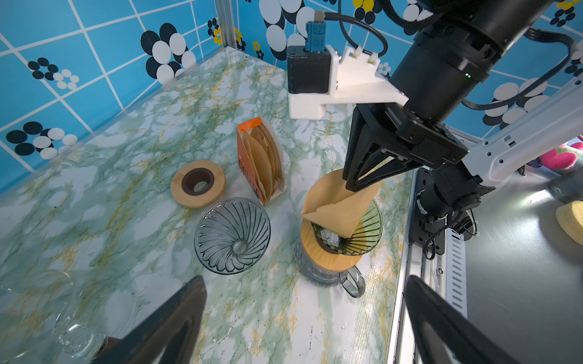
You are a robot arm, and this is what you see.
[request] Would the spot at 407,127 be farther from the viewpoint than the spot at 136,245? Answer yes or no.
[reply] No
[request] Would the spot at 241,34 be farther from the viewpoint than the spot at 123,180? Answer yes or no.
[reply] Yes
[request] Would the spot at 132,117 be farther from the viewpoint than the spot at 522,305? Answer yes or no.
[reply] Yes
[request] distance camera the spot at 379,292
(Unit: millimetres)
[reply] Approx. 369 millimeters
